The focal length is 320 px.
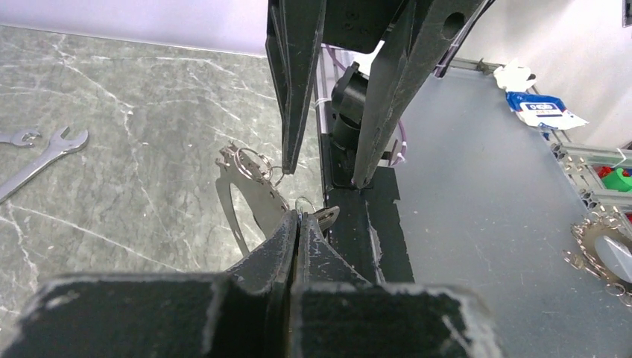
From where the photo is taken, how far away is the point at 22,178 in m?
0.428

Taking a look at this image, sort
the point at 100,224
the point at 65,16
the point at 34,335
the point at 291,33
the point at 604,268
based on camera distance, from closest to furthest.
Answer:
the point at 34,335 < the point at 291,33 < the point at 100,224 < the point at 604,268 < the point at 65,16

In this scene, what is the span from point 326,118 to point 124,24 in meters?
0.474

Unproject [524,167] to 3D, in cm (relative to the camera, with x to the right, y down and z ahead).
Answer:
(41.4, -2.7, 63.2)

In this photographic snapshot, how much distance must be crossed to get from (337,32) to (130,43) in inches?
24.74

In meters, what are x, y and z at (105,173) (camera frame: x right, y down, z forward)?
(-0.301, -0.011, 0.458)

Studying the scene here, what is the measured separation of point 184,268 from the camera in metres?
0.403

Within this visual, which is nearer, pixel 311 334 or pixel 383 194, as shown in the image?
pixel 311 334

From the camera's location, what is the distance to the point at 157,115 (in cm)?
53.8

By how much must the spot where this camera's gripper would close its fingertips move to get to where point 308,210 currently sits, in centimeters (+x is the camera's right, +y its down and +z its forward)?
(-0.3, 2.7, 33.6)

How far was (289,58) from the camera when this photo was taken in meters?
0.128

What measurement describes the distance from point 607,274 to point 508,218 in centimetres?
16.8

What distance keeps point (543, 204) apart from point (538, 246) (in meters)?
0.100

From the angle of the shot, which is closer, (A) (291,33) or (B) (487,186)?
(A) (291,33)

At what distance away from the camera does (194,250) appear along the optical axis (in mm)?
418

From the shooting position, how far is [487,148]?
64.2 centimetres

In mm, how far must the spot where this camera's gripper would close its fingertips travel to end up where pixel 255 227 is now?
318

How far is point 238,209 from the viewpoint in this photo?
0.465 metres

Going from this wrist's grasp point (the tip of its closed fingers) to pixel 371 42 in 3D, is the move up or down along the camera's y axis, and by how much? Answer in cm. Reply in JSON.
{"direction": "up", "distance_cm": 9.2}

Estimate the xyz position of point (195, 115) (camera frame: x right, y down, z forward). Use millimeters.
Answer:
(-206, -112, 554)

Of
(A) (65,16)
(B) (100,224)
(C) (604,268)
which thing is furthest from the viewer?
(A) (65,16)

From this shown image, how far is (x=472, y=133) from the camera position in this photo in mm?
660

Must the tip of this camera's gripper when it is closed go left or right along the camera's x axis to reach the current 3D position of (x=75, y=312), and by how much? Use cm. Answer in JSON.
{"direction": "left", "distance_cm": 1.8}

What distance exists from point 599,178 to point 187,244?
79.4 cm

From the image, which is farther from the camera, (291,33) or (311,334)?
(291,33)

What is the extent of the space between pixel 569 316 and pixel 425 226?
0.771ft

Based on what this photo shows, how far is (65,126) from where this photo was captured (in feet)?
1.614
